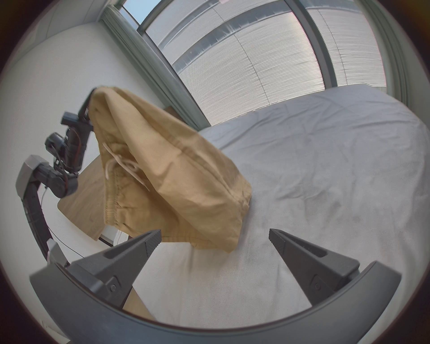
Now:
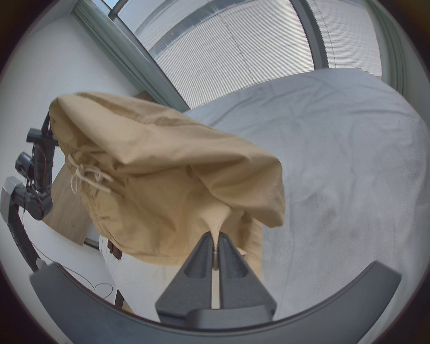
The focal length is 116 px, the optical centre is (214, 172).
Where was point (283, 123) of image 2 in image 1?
[297, 139]
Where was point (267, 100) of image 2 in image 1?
[283, 119]
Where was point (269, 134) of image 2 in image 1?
[286, 148]
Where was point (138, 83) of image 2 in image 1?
[164, 98]
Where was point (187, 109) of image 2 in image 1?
[208, 125]
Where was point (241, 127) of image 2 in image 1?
[261, 142]
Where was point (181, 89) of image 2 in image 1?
[204, 106]
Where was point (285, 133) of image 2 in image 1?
[299, 147]
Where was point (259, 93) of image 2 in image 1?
[275, 113]
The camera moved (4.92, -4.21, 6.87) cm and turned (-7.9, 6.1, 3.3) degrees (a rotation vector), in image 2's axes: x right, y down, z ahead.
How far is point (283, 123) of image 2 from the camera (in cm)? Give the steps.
In image 1: (297, 139)
Lens distortion: too large to triangulate
Depth by eye ≈ 34.0 cm
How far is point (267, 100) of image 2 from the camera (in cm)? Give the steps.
In image 1: (283, 119)
Lens distortion: too large to triangulate
Depth by eye ≈ 49.3 cm
